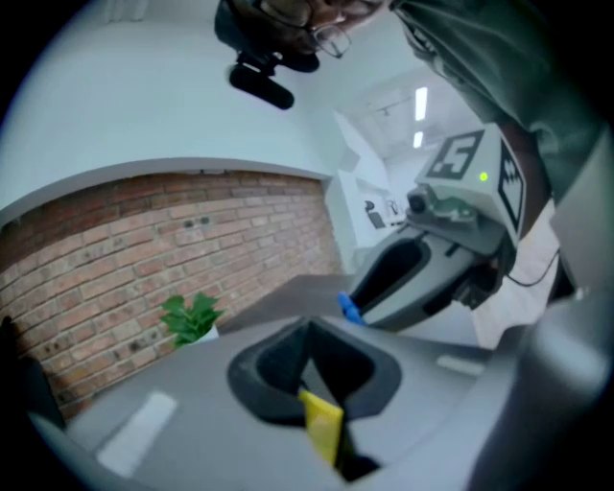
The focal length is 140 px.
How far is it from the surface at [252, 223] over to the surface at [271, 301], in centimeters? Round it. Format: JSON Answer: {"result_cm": 41}
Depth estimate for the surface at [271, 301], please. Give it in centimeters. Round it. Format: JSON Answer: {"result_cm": 65}
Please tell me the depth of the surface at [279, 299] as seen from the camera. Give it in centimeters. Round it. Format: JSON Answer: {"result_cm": 64}
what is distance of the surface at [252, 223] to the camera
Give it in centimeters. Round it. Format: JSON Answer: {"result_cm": 74}
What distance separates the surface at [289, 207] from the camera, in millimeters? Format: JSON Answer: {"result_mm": 966}
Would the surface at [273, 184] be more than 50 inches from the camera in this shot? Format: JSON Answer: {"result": false}
